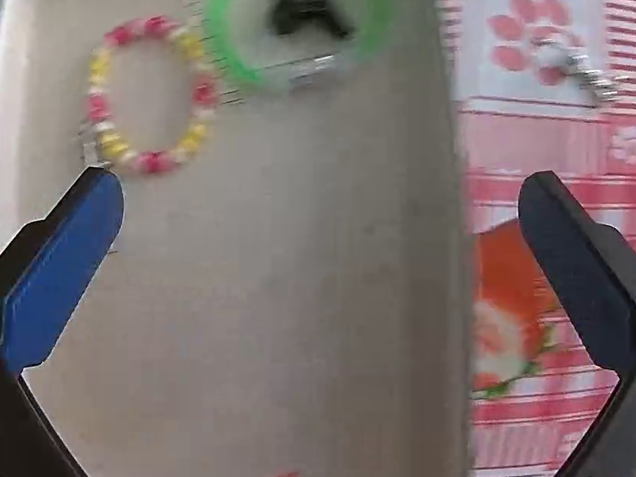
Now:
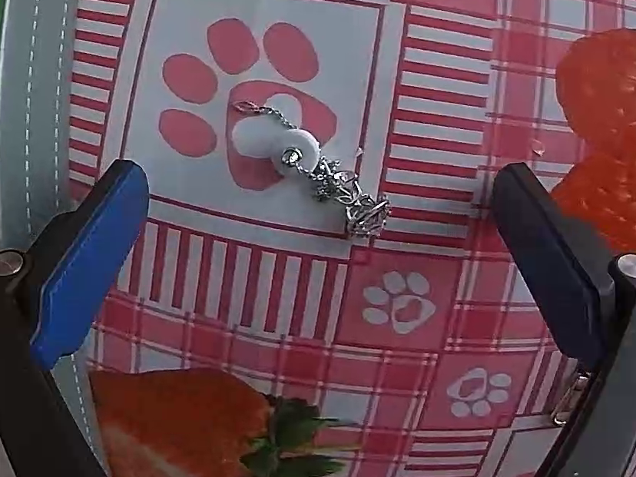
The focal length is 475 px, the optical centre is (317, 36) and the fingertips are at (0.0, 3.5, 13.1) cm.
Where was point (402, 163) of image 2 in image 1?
[616, 66]
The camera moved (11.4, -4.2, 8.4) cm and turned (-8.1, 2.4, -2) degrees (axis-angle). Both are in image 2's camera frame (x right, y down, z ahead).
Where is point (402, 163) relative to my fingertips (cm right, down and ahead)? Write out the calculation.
In image 1: (616, 66)
Lens distortion: too large to triangulate
Depth ≈ 11.8 cm
Right of the camera ≈ 2.2 cm
Down from the camera ≈ 3.3 cm
Offset = (right, down, depth) - fingertips = (2.2, 3.3, 11.8) - (0.0, 3.5, 13.1) = (2.2, -0.2, -1.3) cm
Between the fingers? maybe
